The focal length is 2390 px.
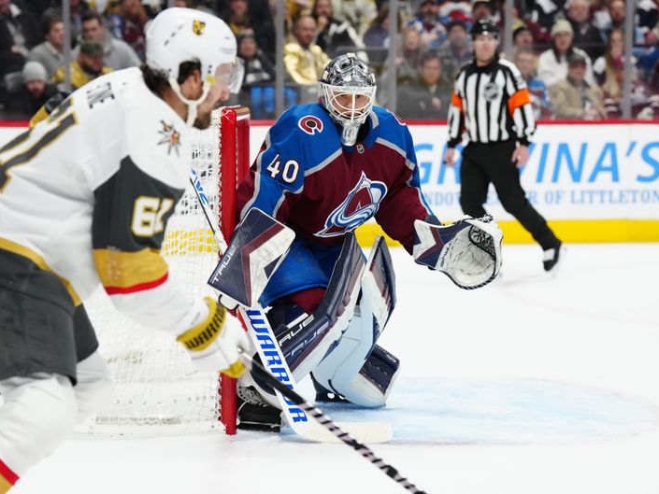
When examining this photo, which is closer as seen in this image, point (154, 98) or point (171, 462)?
point (154, 98)

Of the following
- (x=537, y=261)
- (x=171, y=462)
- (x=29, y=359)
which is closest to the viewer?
(x=29, y=359)

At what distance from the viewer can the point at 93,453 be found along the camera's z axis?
611cm

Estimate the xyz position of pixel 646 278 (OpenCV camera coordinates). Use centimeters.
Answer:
(163, 16, 1227)

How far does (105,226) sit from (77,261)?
0.17 metres

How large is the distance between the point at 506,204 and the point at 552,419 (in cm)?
564

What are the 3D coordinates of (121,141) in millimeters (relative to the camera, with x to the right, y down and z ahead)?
(-357, -182, 4109)

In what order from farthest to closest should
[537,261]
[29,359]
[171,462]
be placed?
[537,261]
[171,462]
[29,359]

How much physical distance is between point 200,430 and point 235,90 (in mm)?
1745

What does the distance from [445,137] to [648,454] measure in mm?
8221

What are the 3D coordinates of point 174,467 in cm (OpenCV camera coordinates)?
(-38, 54, 586)

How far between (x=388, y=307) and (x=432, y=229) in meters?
0.31

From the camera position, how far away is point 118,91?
13.9ft

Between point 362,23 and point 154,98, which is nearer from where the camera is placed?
point 154,98

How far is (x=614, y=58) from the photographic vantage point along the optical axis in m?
15.7

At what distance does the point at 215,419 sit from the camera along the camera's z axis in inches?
261

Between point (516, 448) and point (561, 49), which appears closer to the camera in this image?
point (516, 448)

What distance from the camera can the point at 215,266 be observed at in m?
6.68

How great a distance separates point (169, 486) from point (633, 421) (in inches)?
70.2

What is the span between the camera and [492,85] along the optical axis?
1238cm

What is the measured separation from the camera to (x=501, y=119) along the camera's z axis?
12.4 m

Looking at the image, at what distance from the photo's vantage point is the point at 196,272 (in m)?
7.05

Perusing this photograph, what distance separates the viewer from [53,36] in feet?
47.1
